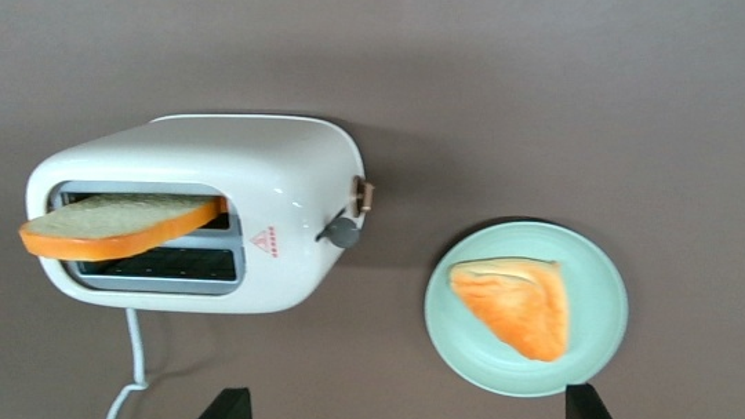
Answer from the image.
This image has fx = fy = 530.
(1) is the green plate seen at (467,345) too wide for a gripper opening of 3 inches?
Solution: yes
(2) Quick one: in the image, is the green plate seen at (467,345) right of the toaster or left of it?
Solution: right
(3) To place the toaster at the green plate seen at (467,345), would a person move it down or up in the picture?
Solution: down
